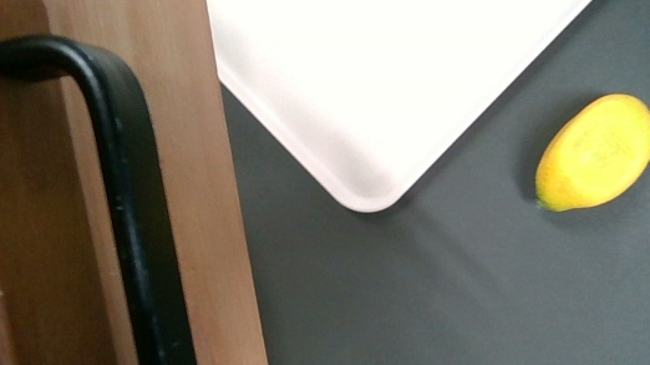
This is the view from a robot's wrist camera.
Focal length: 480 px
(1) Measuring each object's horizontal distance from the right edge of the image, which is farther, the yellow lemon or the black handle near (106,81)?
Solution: the black handle
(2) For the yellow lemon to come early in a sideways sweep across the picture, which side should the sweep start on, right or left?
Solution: right
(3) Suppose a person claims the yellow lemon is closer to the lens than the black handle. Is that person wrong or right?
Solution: wrong
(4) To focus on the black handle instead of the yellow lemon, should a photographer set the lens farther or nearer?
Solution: nearer
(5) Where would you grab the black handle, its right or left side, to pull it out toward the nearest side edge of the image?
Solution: left
